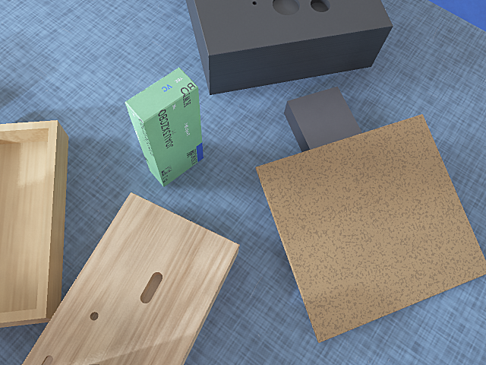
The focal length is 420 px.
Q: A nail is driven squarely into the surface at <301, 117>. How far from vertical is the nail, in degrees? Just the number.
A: 0
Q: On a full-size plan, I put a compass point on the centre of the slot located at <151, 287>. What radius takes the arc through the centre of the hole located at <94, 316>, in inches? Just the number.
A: 2
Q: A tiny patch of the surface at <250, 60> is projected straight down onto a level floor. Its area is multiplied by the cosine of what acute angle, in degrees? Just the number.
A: 90
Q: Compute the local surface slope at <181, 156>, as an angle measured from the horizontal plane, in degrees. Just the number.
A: 90
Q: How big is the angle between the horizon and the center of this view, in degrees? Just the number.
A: 67
